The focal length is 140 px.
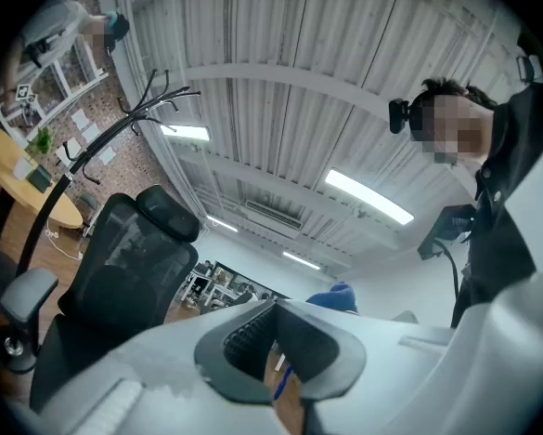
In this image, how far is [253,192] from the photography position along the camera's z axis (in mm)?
3114

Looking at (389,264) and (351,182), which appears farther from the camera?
(389,264)

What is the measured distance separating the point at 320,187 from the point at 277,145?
3.164ft

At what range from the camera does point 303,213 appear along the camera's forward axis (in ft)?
9.687

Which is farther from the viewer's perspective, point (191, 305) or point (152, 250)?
point (191, 305)

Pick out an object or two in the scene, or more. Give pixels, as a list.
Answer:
- chair (124, 266)

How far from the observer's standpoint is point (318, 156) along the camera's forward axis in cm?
184.2

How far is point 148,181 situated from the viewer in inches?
99.96

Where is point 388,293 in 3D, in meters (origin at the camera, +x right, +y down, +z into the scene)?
(2.065, 1.302, 1.828)

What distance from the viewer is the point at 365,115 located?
1.161 meters

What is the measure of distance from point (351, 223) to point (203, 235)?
439.0 centimetres

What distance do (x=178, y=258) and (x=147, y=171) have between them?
318.8 centimetres

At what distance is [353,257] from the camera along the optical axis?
342.3 cm

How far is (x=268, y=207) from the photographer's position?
3039mm

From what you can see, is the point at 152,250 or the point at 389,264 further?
the point at 389,264

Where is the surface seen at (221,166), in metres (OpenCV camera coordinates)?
(-0.976, -0.998, 2.585)

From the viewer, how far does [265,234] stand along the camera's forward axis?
4.129 meters

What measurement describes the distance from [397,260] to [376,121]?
233.6 cm
